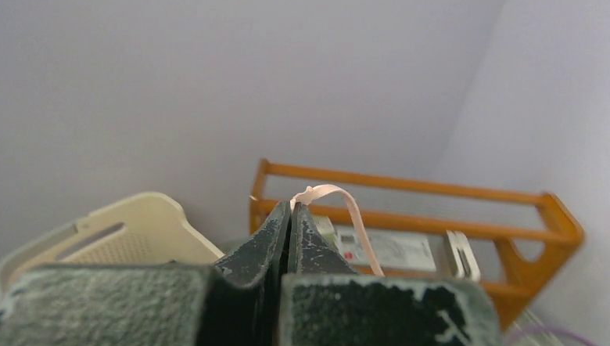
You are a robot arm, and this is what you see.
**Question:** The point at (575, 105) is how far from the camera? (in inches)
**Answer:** 24.2 inches

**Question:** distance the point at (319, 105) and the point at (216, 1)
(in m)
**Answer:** 0.275 meters

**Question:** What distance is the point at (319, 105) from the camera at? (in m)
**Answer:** 0.695 meters

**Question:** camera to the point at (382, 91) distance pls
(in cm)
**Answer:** 73.5 centimeters

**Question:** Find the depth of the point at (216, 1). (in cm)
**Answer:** 51.3 centimeters

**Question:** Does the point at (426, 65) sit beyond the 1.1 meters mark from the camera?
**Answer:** No

